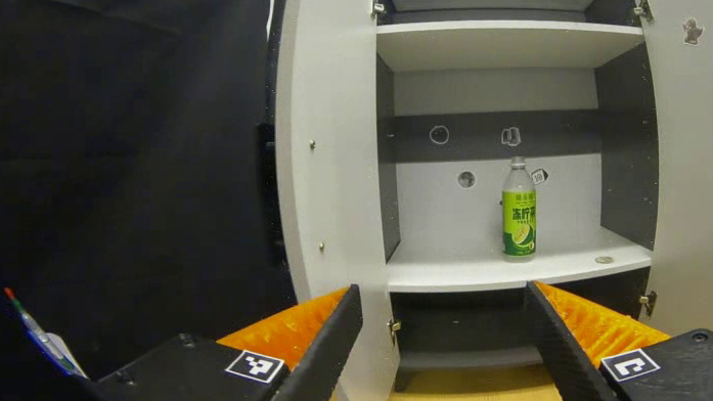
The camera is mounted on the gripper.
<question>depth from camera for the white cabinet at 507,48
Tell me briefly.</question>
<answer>0.465 m, roughly.</answer>
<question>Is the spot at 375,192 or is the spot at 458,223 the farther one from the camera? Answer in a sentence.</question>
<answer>That's the spot at 458,223.</answer>
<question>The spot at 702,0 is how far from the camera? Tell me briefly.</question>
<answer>Approximately 0.143 m.</answer>
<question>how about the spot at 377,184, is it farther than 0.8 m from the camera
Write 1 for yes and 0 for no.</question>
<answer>0</answer>
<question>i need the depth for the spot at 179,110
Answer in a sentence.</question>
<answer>It's 0.754 m away.</answer>
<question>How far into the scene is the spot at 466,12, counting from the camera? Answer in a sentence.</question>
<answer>That's 0.578 m.</answer>
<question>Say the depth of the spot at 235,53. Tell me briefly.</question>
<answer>Looks like 0.872 m.</answer>
